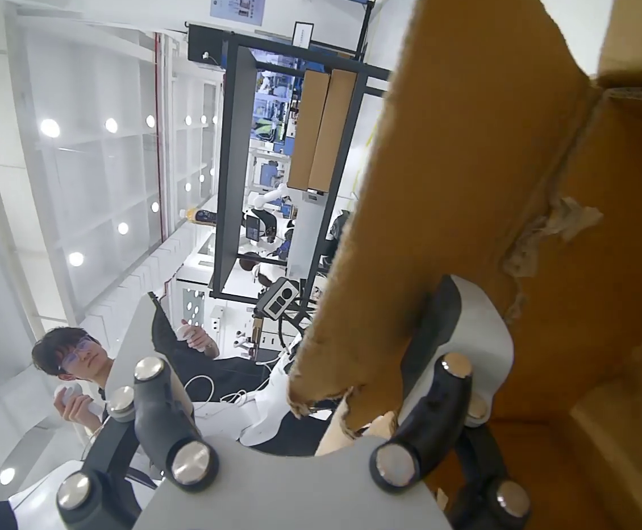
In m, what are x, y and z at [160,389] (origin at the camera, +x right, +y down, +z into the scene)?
(-0.042, 0.033, 0.069)

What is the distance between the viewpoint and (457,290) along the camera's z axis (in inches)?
3.37

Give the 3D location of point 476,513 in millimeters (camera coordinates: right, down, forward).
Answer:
(37, 59, 63)

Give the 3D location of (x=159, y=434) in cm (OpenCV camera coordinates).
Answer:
(-3.7, 3.9, 6.0)

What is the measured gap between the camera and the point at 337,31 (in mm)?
3457

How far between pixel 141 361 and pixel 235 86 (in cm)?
80.9

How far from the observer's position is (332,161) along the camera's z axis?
2.601 ft

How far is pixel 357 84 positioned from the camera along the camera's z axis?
2.305ft

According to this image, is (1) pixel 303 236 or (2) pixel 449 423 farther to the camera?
(1) pixel 303 236

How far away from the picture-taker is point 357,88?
708 millimetres

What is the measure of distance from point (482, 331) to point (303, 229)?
873mm

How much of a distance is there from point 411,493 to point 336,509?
0.052 ft

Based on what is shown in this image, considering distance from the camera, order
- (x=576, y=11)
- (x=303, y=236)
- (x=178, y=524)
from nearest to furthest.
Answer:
(x=178, y=524), (x=576, y=11), (x=303, y=236)

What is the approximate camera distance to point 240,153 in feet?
2.805

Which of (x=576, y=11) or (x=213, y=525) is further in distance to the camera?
(x=576, y=11)

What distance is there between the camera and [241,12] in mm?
3259

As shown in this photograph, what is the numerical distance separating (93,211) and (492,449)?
224.43 inches

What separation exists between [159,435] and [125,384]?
0.094ft

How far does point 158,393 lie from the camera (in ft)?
0.224

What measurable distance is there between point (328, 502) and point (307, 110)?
0.826 m

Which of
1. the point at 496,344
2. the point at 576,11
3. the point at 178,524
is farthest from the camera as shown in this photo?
the point at 576,11

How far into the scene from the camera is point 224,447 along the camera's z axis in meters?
0.059

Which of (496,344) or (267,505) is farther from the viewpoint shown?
(496,344)
